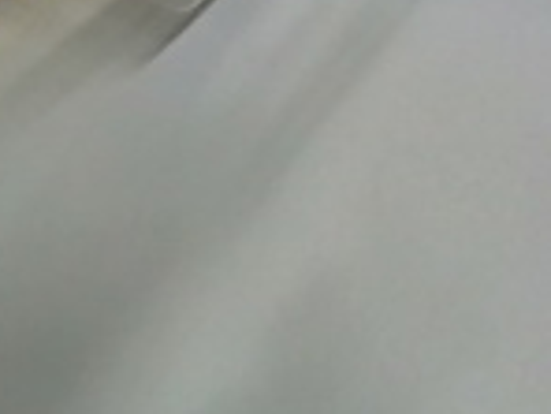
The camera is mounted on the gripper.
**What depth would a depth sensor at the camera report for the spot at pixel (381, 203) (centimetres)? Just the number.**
26.4

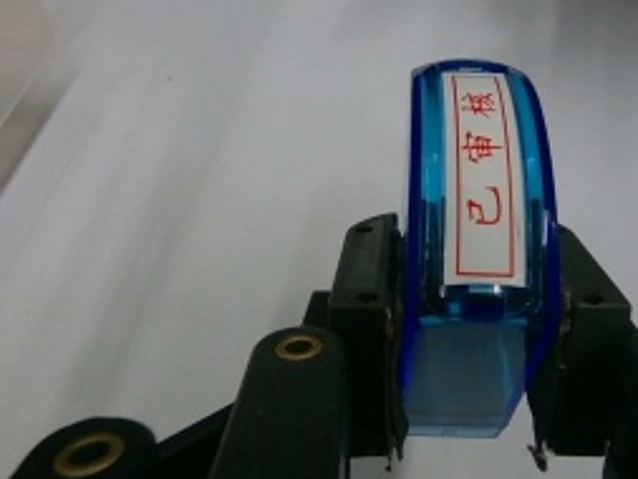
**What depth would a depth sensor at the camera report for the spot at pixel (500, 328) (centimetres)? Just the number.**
7.2

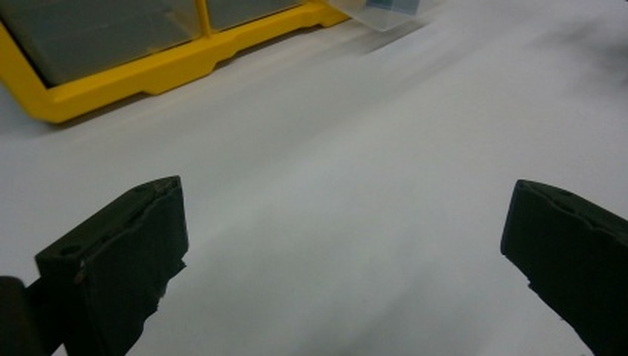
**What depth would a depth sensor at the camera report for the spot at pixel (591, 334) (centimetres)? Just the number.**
6.7

